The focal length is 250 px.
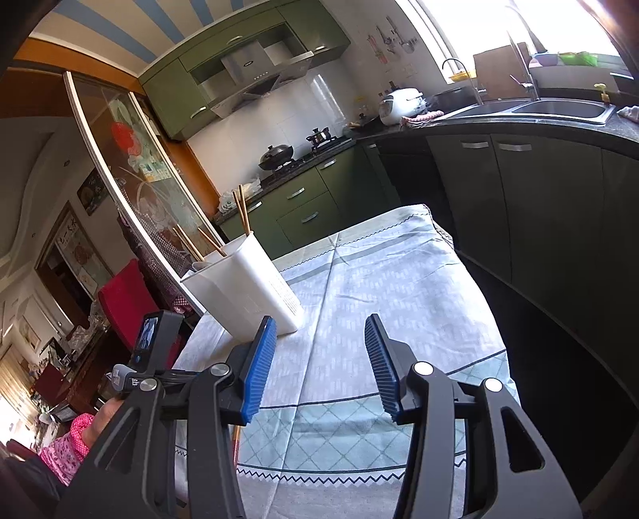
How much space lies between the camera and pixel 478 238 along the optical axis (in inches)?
37.71

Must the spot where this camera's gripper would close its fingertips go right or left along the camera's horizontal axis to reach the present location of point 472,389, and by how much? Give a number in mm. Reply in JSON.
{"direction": "right", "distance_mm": 56}

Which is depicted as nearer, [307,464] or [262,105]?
[307,464]

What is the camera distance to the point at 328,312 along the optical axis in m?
0.37

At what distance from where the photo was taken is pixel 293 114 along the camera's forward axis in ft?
6.62

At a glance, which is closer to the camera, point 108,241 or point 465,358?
point 465,358

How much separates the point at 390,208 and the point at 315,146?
828mm

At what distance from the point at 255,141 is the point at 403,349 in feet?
7.82

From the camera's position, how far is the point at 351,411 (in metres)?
0.22

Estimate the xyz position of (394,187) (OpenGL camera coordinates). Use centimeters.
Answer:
(54.7, 54.0, -162.7)

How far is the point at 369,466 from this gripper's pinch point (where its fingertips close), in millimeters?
150

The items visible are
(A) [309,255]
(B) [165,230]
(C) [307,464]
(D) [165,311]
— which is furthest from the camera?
(B) [165,230]

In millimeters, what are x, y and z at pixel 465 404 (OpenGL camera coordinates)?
(50, -47, -62)

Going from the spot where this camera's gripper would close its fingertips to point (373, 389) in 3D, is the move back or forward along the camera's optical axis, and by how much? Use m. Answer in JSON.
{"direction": "forward", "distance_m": 0.097}

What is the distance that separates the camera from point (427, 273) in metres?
0.32

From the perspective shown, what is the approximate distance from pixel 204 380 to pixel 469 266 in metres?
1.32

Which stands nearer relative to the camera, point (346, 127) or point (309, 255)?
point (309, 255)

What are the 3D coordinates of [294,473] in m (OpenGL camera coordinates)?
(-0.023, -0.208, -0.177)

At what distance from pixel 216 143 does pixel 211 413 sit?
2473mm

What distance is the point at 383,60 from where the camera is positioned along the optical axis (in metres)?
1.39

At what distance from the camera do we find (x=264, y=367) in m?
0.10

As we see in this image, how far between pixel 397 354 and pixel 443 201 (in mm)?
1235

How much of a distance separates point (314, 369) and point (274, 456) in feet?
0.40

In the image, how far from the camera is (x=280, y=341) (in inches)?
14.54

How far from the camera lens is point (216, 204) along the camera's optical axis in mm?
2054

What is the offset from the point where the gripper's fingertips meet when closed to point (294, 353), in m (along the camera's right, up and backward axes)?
(-0.034, -0.091, -0.202)

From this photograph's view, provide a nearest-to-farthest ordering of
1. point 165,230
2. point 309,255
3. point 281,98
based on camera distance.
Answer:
point 309,255
point 165,230
point 281,98
